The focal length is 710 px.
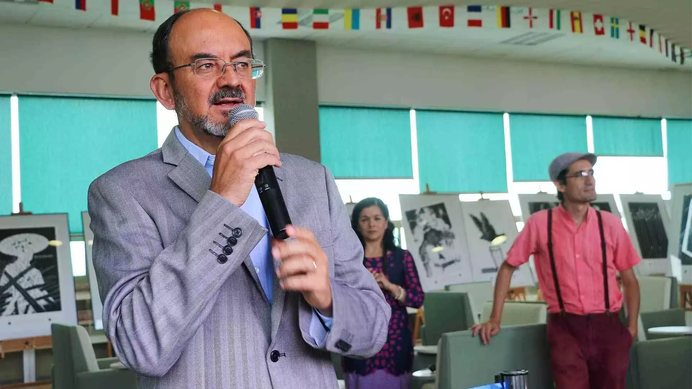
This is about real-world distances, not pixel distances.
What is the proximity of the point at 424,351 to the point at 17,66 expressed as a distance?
5.62 metres

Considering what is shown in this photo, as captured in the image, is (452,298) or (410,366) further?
(452,298)

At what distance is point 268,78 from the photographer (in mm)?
9156

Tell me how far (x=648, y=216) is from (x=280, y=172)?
10586 mm

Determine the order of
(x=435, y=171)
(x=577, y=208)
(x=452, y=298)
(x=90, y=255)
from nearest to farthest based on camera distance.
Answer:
(x=577, y=208)
(x=452, y=298)
(x=90, y=255)
(x=435, y=171)

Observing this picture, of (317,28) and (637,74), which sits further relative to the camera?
(637,74)

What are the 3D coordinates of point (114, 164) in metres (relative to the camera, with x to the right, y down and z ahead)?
(-2.81, -0.37, 8.56)

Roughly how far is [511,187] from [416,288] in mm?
6831

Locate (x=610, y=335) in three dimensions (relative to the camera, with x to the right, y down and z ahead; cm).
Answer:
(139, 74, 372)

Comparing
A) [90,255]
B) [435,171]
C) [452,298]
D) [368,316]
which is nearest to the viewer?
[368,316]

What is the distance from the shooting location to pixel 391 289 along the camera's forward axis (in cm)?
431

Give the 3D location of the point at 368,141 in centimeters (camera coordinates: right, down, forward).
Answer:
(32, -75, 1003)

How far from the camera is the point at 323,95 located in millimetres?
9586

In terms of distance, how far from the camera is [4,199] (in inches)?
314

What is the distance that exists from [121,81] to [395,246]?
5.13 m

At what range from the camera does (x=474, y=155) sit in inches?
420

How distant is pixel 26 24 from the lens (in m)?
8.02

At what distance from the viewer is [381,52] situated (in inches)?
396

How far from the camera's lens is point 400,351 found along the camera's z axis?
4.17 meters

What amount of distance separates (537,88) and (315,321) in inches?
420

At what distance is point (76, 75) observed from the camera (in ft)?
27.1

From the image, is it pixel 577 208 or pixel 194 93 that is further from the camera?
pixel 577 208

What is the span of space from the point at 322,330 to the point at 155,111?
323 inches
